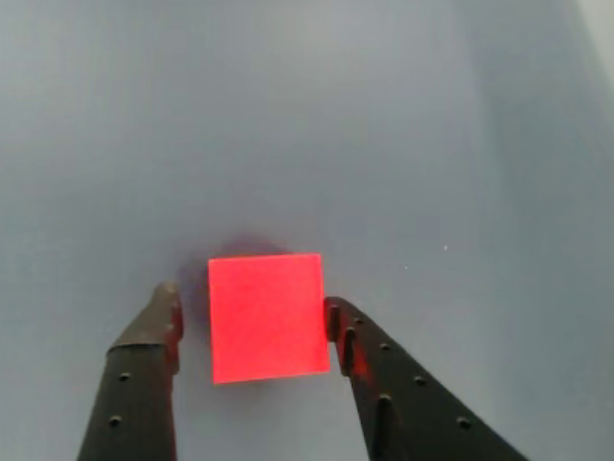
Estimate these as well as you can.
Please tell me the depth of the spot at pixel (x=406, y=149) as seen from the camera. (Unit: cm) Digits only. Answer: 17.1
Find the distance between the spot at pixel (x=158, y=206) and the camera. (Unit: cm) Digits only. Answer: 14.6
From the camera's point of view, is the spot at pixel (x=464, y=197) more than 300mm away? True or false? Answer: false
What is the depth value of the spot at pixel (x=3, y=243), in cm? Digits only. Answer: 13.1
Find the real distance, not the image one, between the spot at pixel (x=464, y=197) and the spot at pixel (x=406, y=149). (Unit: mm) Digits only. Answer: 33
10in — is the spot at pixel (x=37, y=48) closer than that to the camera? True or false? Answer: true
